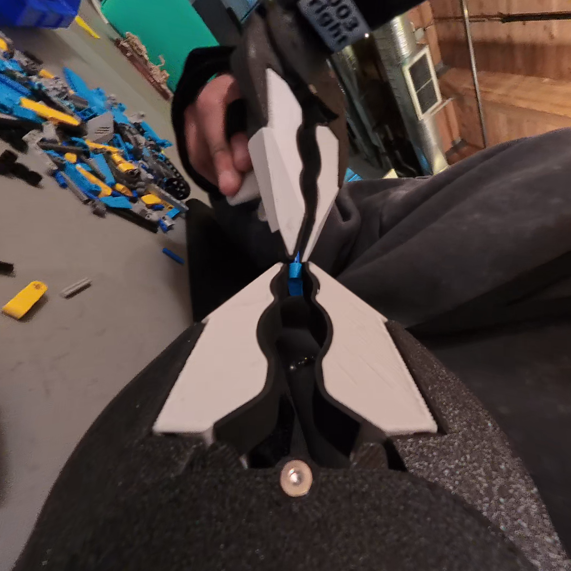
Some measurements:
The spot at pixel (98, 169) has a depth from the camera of 29 centimeters.
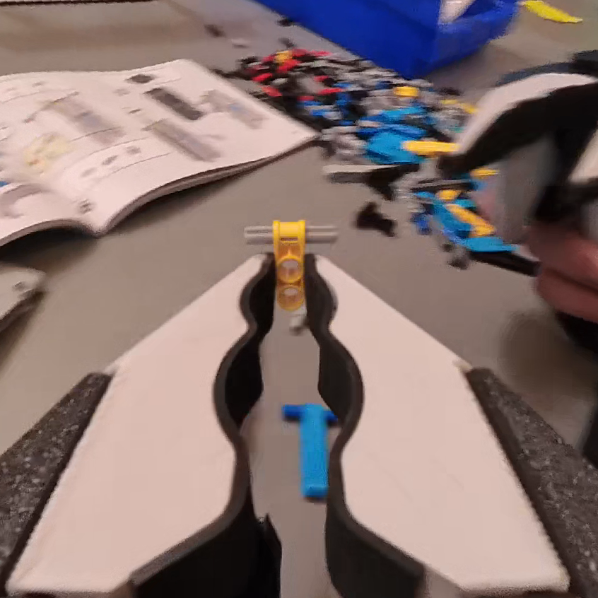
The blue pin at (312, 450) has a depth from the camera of 21 centimeters.
